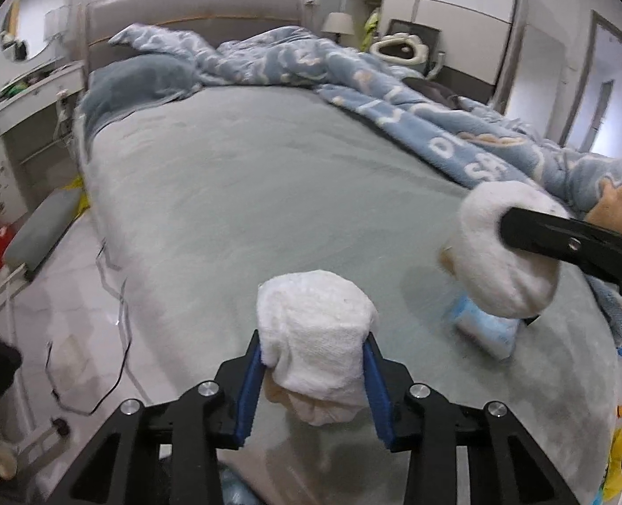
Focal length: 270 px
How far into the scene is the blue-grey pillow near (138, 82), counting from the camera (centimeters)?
Maybe 58.2 cm.
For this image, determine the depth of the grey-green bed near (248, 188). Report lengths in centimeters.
I'd say 29.9 cm.
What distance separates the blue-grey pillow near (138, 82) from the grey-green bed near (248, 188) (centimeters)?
~70.0 cm
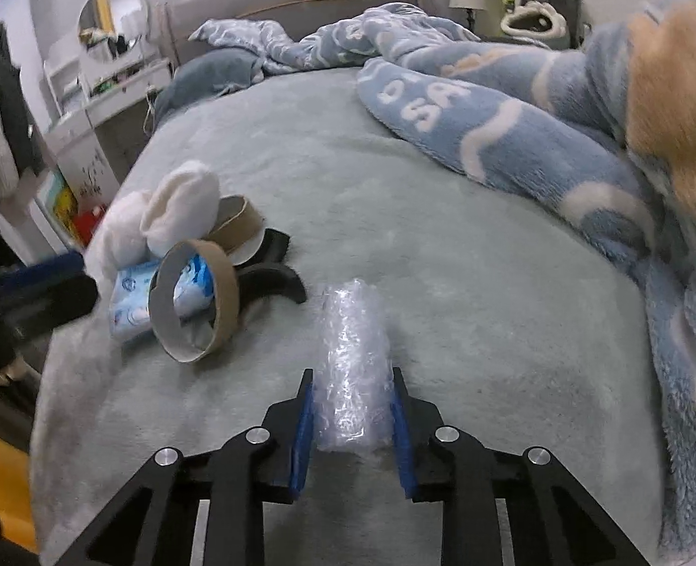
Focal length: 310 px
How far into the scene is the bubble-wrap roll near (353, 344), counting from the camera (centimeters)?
Maybe 10.2 cm.
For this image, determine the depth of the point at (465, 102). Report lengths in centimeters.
I'd say 21.0 cm.
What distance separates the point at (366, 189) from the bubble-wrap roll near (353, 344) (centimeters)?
~15.1 cm
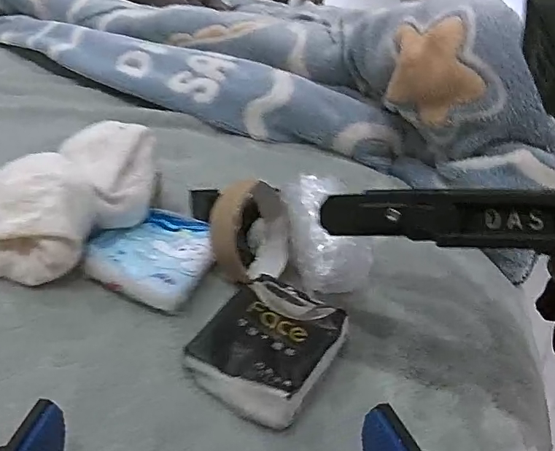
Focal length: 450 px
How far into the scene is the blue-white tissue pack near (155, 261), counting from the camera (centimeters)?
Maybe 22.3 cm.
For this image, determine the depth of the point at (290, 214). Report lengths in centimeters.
I'd say 24.6 cm.
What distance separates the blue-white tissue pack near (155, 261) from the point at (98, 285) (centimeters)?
~3.2 cm
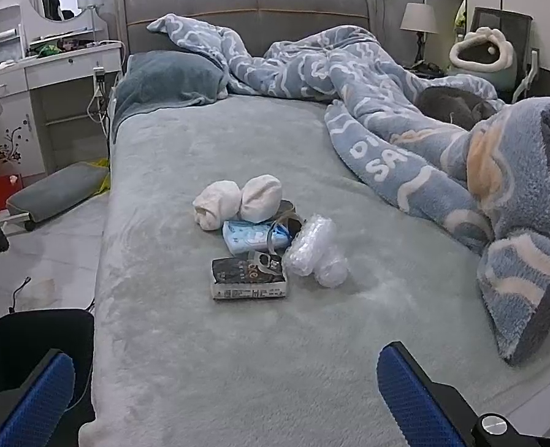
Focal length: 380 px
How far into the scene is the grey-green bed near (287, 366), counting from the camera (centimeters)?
Maybe 29.1 cm.
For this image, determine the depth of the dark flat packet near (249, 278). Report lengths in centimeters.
I'd say 36.0 cm.
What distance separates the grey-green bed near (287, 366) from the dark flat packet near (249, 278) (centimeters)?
~10.0 cm
